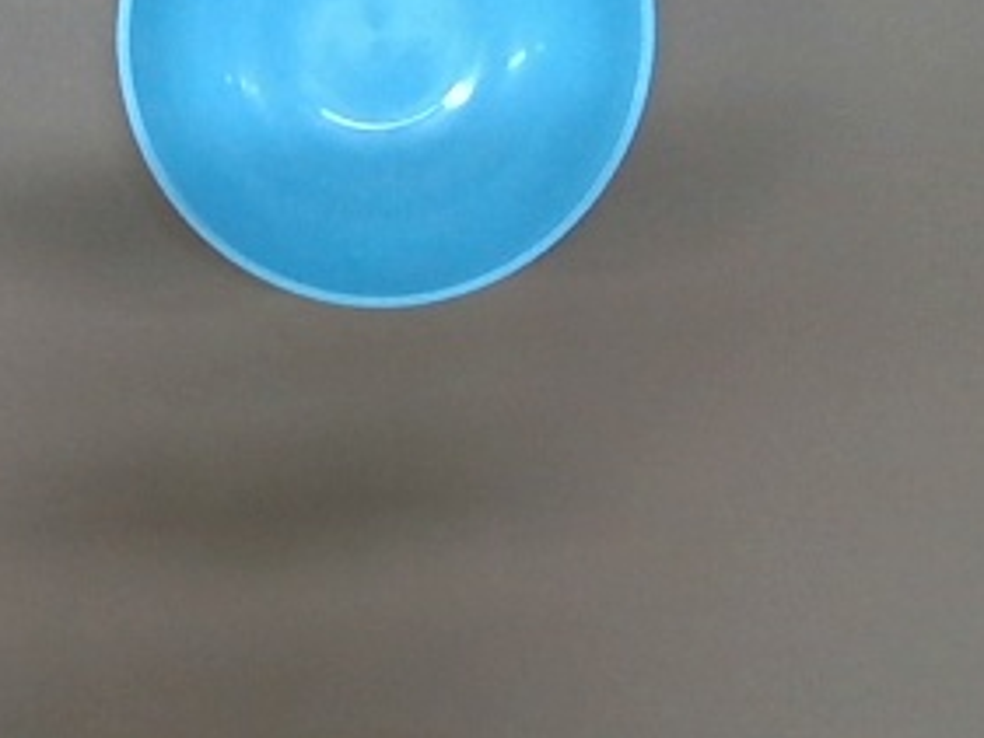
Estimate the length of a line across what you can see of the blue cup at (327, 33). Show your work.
Physical size ~ 13.4 cm
Edges: (120, 33), (653, 33)
Size in pixels = 653 - 120 = 533 px
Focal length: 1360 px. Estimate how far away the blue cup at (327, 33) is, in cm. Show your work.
Depth = focal length * physical size / size in pixels = 1360 * 13.4 / 533 = 34.2 cm
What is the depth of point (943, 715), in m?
0.47
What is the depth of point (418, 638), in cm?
45.8
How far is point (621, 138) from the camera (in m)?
0.34
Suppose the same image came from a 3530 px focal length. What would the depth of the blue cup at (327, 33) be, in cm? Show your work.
Depth = focal length * physical size / size in pixels = 3530 * 13.4 / 533 = 88.7 cm
